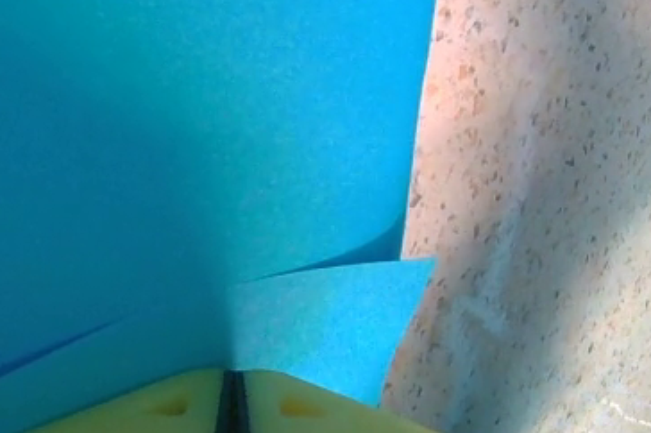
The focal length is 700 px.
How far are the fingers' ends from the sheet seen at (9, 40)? ~0.058 m.
